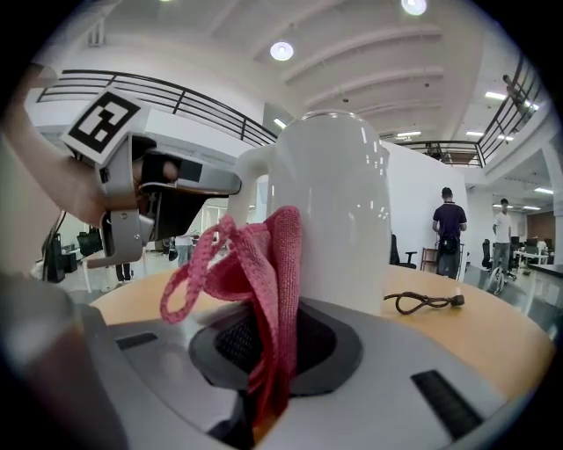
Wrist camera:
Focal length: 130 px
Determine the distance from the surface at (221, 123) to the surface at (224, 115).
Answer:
Just about 0.24 meters.
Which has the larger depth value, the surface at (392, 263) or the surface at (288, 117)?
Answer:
I think the surface at (288, 117).
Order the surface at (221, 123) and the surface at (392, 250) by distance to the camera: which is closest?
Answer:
The surface at (392, 250), by the look of it.
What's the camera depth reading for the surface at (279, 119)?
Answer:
Somewhere near 4.26 meters.
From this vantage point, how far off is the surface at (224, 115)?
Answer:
About 2.23 meters.
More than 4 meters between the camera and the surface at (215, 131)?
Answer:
No
